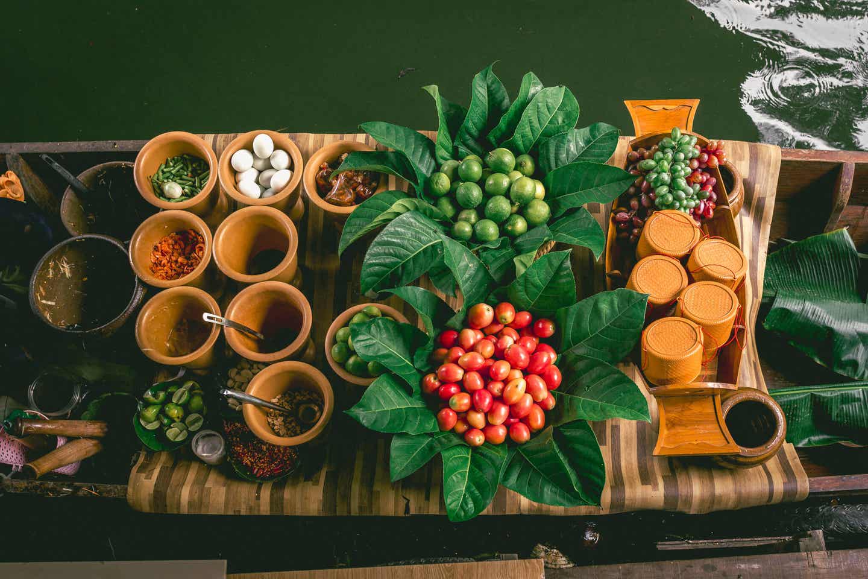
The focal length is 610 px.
> What's the distance from my viewpoint to the green leaf arrangement at <483, 136>? I need it in inches.
Approximately 41.0 inches.
> Could you tell me the width of the green leaf arrangement at <483, 136>? I need it in inches.
Approximately 18.8 inches.
> Please check if the green lime pile at <489, 195>'s width goes beyond 10 inches.
No.
